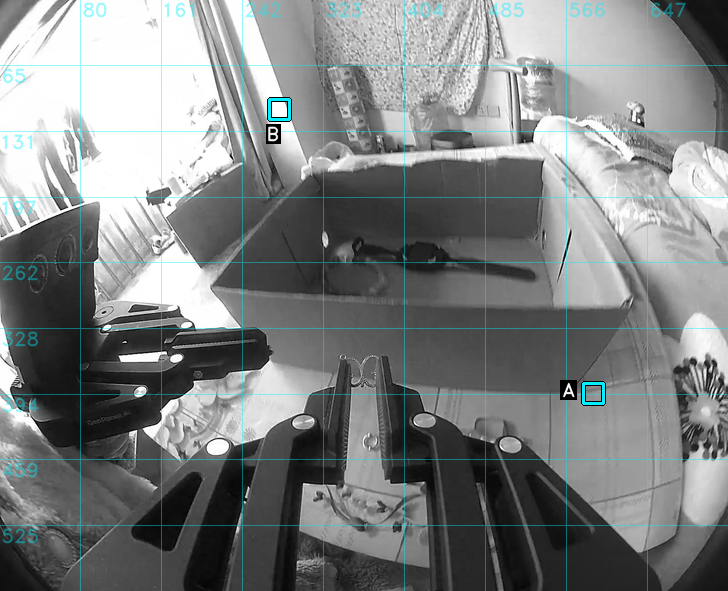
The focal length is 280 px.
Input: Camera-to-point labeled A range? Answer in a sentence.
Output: Measured from the camera, the point labeled A is 162 mm away.
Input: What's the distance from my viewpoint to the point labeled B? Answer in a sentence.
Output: The z-distance from the camera to the point labeled B is 1417 mm.
